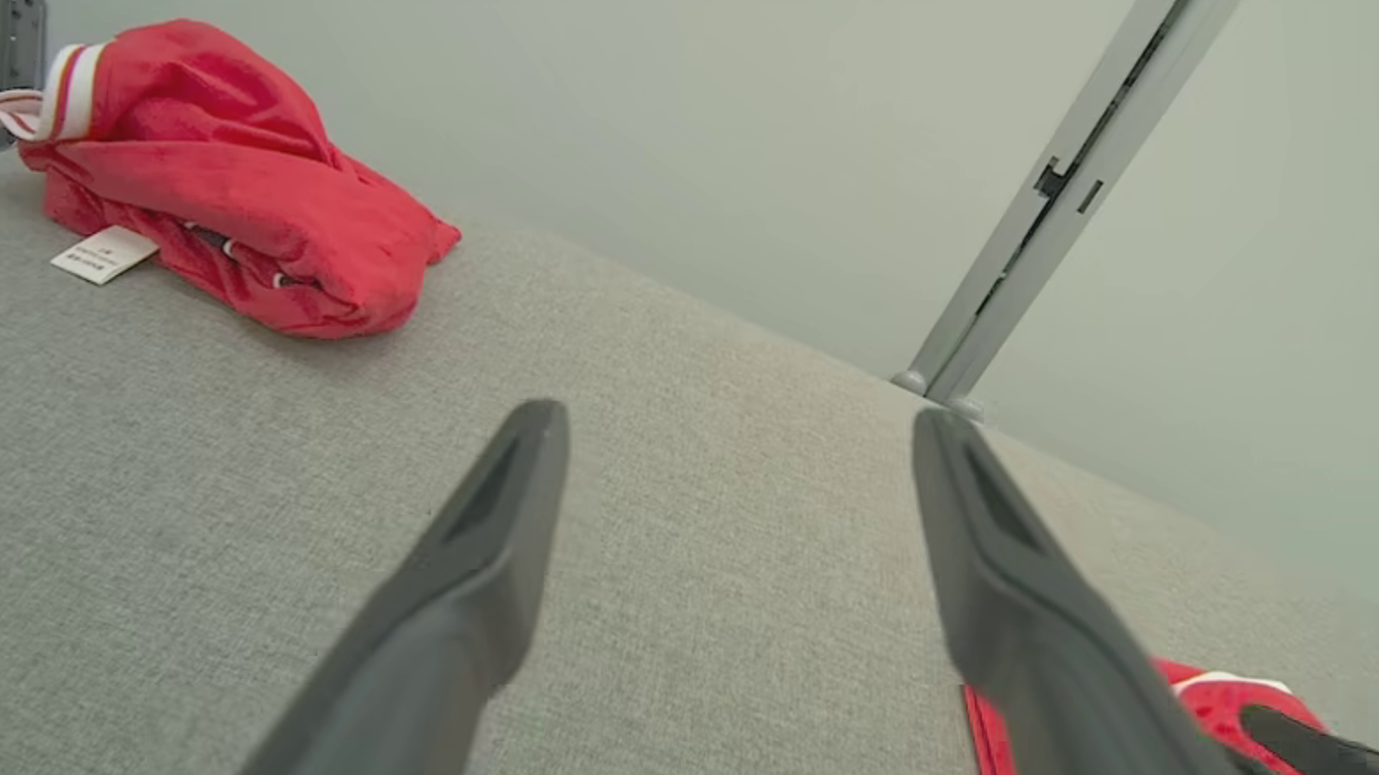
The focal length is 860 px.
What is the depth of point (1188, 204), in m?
0.823
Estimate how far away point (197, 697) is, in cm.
22.6
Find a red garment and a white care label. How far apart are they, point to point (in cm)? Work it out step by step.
Red garment: pixel (174, 142), depth ≈ 33.4 cm
White care label: pixel (112, 249), depth ≈ 34.7 cm
Gap across the image ≈ 5.2 cm
Depth gap = 34.7 − 33.4 = 1.3 cm
Total distance = √(gap across the image² + depth gap²) = √(5.2² + 1.3²) = 5.4 cm
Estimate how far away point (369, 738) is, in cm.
6.4
